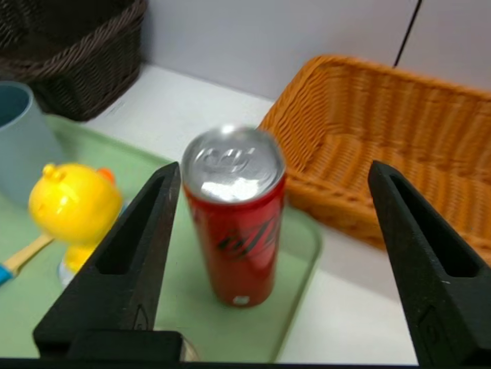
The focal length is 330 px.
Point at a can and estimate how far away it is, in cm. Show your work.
Position in the image: (233, 220)
Edges: (192, 216), (281, 216)
Apparent size = 281 - 192 = 89 px
Real size ≈ 4.9 cm
Depth = focal length * real size / apparent size = 330 * 4.9 / 89 = 18.2 cm
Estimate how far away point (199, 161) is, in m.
0.172
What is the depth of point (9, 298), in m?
0.272
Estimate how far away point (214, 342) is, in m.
0.255
